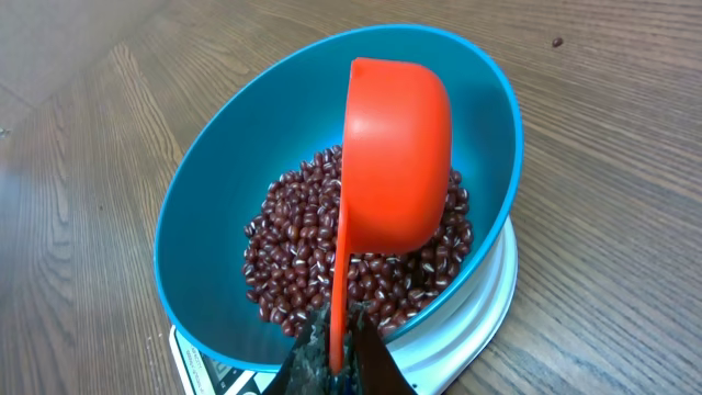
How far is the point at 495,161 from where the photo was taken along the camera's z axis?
0.490 ft

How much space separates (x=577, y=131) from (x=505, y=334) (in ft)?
0.441

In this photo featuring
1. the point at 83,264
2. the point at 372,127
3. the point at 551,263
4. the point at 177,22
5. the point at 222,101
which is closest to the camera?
the point at 372,127

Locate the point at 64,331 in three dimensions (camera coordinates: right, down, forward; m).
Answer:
(-0.255, 0.122, 0.317)

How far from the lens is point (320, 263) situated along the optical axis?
170 millimetres

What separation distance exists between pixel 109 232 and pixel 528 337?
394 mm

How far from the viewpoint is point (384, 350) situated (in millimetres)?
68

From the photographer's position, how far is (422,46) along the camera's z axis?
0.171 metres

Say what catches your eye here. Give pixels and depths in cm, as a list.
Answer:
- blue bowl [219, 219]: 20.0 cm
- white scale [482, 296]: 15.6 cm
- red scoop [396, 154]: 9.8 cm
- stray bean [557, 43]: 26.3 cm

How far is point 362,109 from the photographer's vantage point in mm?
100

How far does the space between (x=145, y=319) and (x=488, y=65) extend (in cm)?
30.2

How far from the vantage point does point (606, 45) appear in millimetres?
246

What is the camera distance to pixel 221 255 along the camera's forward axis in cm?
19.0

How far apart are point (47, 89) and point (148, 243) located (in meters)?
0.628

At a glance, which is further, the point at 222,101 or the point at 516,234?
the point at 222,101

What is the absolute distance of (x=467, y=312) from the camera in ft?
0.508

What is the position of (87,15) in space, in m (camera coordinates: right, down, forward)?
(-0.509, -0.351, 0.688)

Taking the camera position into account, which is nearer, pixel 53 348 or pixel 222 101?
pixel 53 348
